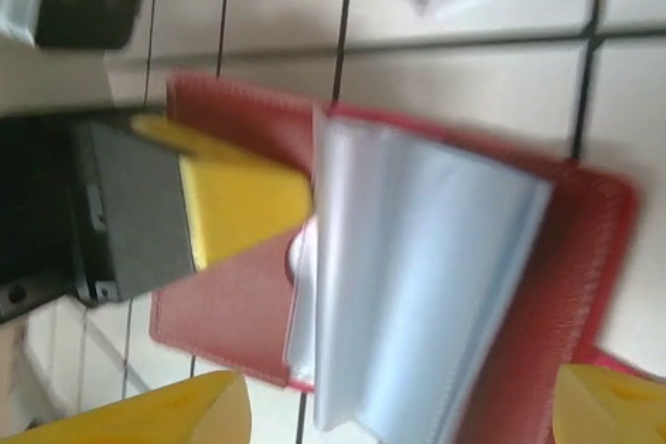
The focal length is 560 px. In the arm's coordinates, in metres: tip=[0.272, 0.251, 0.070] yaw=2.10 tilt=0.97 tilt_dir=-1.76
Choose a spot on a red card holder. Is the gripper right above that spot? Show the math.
Red card holder: at (221, 313)
Spot straight below the gripper: (583, 351)
Gap right in the image ≈ -0.122 m
Gap up in the image ≈ 0.004 m
Image right, in the arm's axes = (cos(yaw), sin(yaw)) = (cos(2.10), sin(2.10)) = (-0.505, 0.863)
Image up, in the arm's axes = (-sin(yaw), cos(yaw)) = (-0.863, -0.505)
Move = gap right × image right + gap up × image up = -0.122 × (-0.505, 0.863) + 0.004 × (-0.863, -0.505) = (0.058, -0.107) m
Goal = tip + move = (0.272, 0.251) + (0.058, -0.107) = (0.330, 0.144) m
Distance to move = √(0.058² + (-0.107)²) = 0.122 m
Lined up (within 0.02 m)? 0.122 ≥ 0.02, so no
